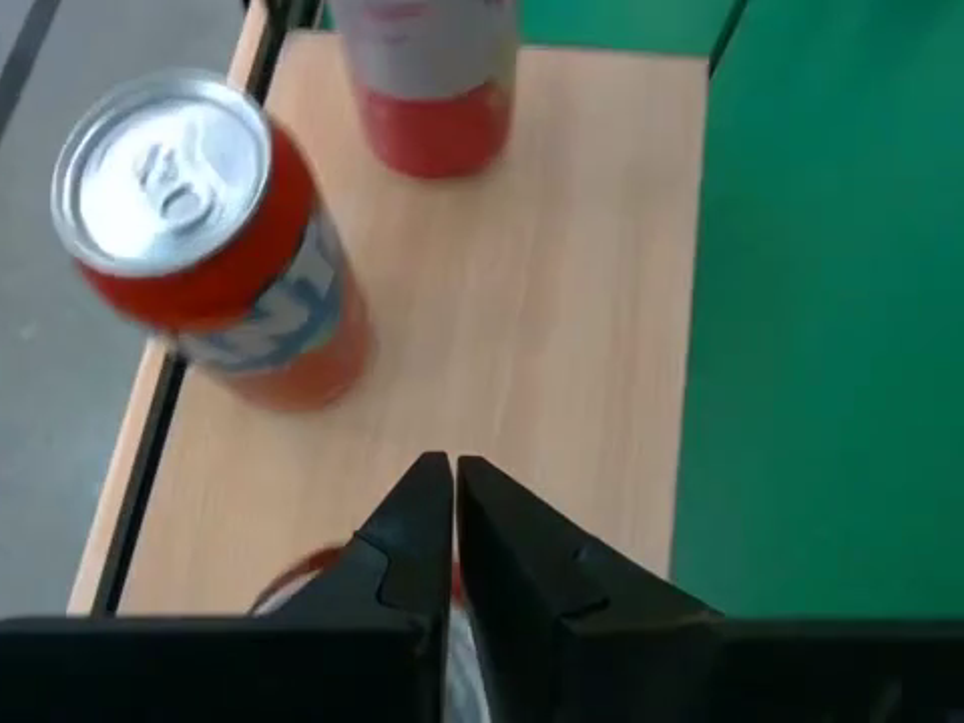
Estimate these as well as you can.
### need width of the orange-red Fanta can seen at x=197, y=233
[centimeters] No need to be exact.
6cm

